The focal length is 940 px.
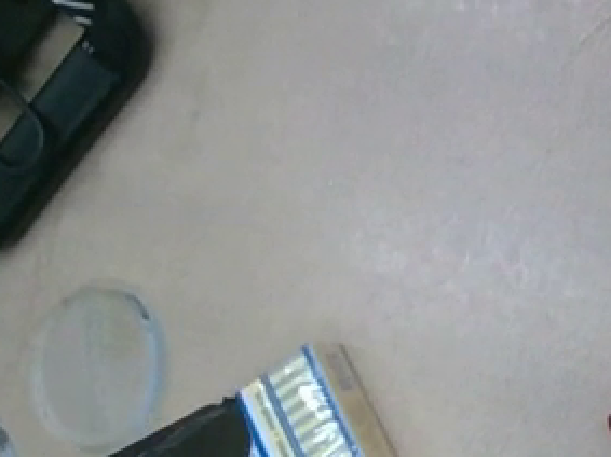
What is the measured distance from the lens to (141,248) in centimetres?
40.8

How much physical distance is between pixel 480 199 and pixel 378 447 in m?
0.092

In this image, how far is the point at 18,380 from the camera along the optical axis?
1.431 feet

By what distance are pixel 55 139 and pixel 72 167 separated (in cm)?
1.7

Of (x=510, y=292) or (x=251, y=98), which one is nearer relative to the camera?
(x=510, y=292)

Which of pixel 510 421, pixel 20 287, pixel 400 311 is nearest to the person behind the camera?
pixel 510 421

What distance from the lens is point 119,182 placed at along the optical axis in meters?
0.418

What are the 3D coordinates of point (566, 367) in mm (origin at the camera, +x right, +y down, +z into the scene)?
(86, 47, 303)

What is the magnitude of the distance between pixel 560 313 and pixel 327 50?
0.139m

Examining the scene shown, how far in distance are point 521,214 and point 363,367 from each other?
8.0 centimetres

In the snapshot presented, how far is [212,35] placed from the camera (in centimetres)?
40.1

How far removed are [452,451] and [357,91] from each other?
13.7 cm

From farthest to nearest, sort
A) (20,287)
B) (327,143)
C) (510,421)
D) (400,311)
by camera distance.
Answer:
(20,287), (327,143), (400,311), (510,421)

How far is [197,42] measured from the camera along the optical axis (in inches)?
15.93

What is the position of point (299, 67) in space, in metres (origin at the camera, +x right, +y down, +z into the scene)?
(-0.001, -0.063, 0.375)

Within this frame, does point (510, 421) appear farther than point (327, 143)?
No

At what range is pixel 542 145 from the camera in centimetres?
31.5

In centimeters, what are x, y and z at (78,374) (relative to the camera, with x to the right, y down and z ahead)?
(-8.9, 5.9, 41.7)

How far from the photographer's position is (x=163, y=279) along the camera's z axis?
0.400m

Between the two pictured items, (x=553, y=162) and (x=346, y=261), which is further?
(x=346, y=261)

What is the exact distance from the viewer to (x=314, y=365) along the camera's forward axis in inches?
13.09

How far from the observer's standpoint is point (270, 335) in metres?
0.368
